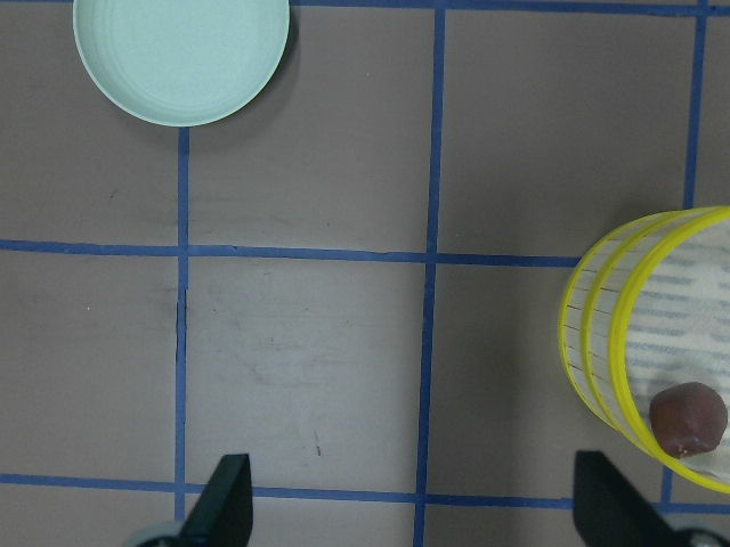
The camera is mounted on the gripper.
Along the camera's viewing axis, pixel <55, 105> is 51 centimeters out.
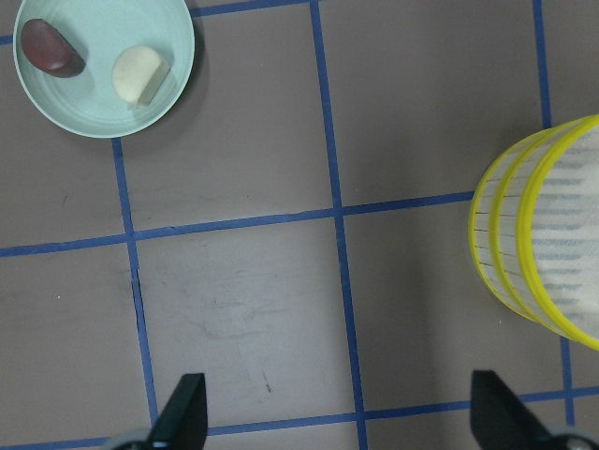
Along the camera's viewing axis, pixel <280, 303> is 50 centimeters out.
